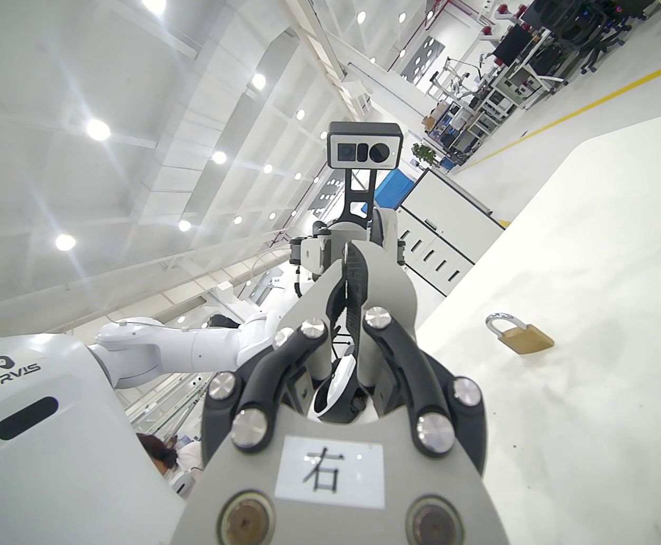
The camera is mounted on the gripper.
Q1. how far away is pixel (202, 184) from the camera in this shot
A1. The estimated depth of pixel (202, 184) from the camera is 426.2 cm.

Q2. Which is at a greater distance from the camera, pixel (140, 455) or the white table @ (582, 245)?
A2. Measured from the camera, the farther of pixel (140, 455) and the white table @ (582, 245) is pixel (140, 455).

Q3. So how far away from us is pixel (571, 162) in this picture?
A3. The distance between the camera and pixel (571, 162) comes out to 42.5 cm.

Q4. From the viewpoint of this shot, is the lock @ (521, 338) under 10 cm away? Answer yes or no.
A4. no

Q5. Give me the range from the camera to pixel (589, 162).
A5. The camera is separated from pixel (589, 162) by 37.5 cm.

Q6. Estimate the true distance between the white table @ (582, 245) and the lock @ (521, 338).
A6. The straight-line distance between the white table @ (582, 245) and the lock @ (521, 338) is 15.4 cm.

